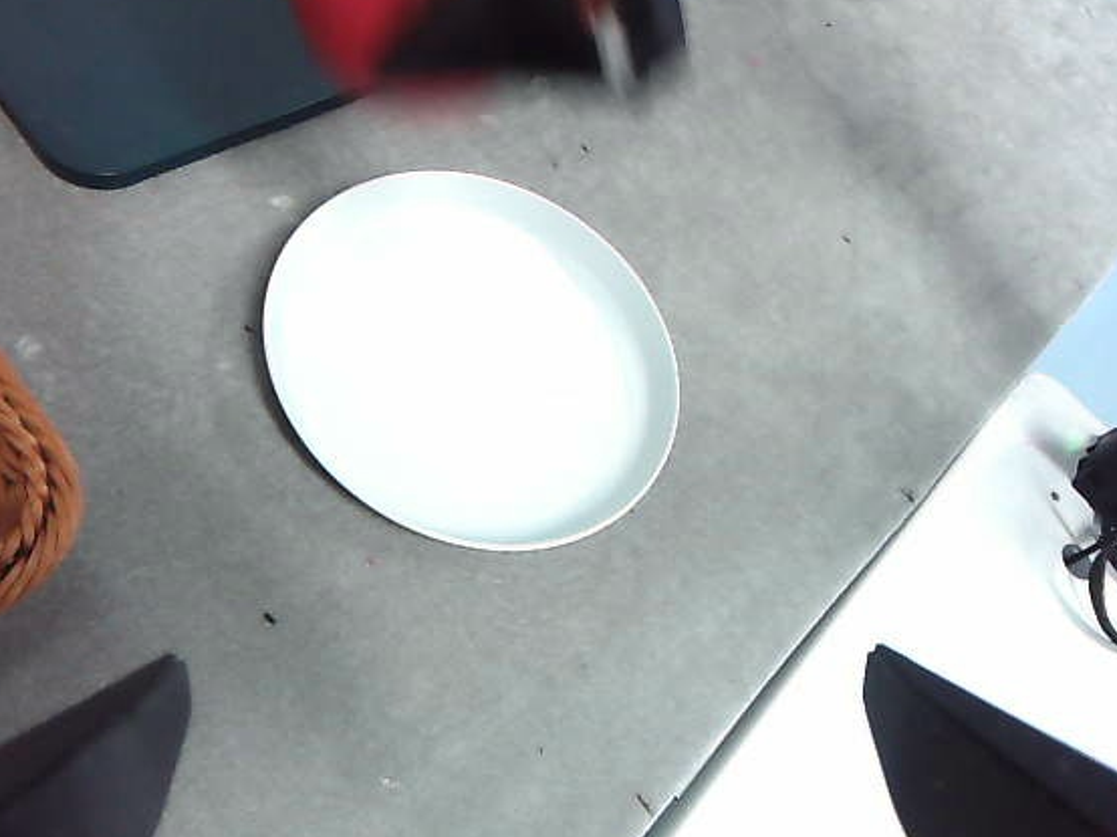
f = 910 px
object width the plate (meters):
0.189
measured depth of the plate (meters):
0.411
